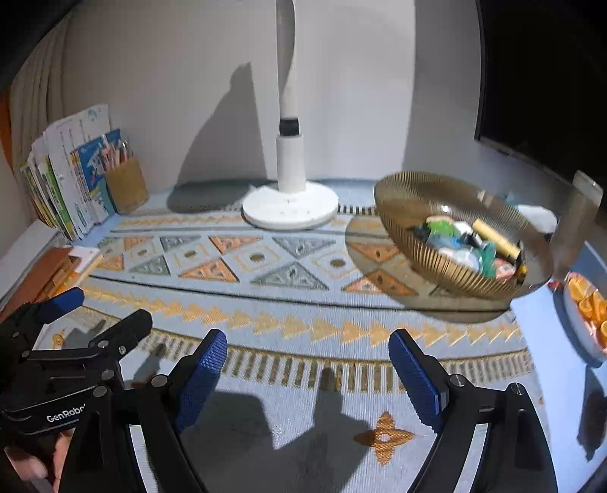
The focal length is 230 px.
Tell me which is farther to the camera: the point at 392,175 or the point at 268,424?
the point at 392,175

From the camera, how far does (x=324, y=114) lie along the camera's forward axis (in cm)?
36.0

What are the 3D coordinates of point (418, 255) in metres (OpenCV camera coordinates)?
(0.106, -0.012, 0.203)

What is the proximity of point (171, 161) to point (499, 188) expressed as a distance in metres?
0.761

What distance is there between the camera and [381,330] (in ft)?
0.680

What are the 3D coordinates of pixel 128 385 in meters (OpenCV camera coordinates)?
(-0.169, 0.112, 0.154)

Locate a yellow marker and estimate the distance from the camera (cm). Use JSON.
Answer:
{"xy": [497, 237], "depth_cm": 23.1}

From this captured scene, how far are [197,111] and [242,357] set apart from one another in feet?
1.547

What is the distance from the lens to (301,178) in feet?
1.255

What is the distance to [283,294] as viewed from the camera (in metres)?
0.244

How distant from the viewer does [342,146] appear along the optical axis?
0.398 metres

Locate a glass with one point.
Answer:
(577,228)

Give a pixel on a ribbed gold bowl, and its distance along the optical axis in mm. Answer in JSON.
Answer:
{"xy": [444, 266], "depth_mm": 178}

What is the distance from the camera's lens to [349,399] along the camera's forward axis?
0.523 ft

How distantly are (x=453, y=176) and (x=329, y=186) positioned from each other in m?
0.266

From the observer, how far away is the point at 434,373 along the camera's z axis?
0.073m

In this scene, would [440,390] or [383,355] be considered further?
[383,355]

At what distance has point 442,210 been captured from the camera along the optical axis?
0.345m

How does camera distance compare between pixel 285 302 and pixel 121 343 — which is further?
pixel 285 302

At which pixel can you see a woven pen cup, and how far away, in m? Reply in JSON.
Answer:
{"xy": [127, 186], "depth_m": 0.398}

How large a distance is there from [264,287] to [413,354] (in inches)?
7.48
